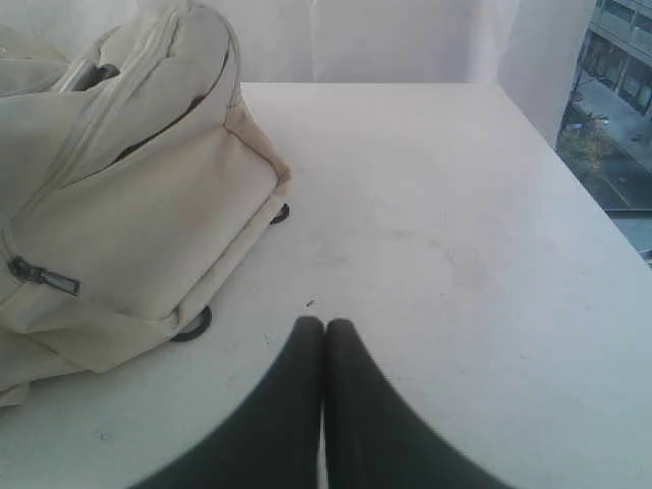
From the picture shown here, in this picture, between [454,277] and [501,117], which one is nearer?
[454,277]

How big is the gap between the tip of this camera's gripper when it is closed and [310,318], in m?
0.223

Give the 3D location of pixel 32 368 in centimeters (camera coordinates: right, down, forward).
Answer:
(-15.7, 7.7, 27.2)

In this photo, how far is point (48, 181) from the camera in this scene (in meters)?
0.228

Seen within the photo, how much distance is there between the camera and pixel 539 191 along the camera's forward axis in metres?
0.482

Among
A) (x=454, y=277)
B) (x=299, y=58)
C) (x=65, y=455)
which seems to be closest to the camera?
(x=65, y=455)

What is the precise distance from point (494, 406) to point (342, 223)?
19.8 centimetres

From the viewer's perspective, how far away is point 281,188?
1.473ft

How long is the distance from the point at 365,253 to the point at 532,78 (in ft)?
1.684

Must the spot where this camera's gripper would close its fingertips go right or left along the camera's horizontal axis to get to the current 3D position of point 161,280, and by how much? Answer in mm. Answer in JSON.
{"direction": "left", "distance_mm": 98}

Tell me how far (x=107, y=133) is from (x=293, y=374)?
18.4 centimetres

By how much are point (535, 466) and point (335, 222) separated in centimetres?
23.8

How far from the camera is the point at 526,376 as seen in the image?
30.9 cm

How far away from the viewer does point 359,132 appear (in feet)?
1.907

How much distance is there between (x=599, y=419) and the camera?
28.5 cm

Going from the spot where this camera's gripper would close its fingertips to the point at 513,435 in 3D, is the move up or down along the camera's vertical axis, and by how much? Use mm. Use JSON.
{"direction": "down", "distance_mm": 84}

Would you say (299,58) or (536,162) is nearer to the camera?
(536,162)

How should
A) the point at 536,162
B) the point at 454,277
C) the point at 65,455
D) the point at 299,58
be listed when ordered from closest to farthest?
the point at 65,455 < the point at 454,277 < the point at 536,162 < the point at 299,58

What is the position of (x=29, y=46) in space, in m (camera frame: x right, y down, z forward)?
(-0.320, -0.192, 0.548)

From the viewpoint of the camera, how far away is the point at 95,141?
9.22 inches

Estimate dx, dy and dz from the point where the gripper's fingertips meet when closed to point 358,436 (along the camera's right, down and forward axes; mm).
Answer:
(5, -2, -49)

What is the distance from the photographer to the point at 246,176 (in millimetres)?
412

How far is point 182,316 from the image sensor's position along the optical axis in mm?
312

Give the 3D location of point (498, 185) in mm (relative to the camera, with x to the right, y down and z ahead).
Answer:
(169, -37, 488)

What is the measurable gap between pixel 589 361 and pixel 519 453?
3.48 inches

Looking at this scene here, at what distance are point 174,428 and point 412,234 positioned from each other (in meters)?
0.238

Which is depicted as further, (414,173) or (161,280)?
(414,173)
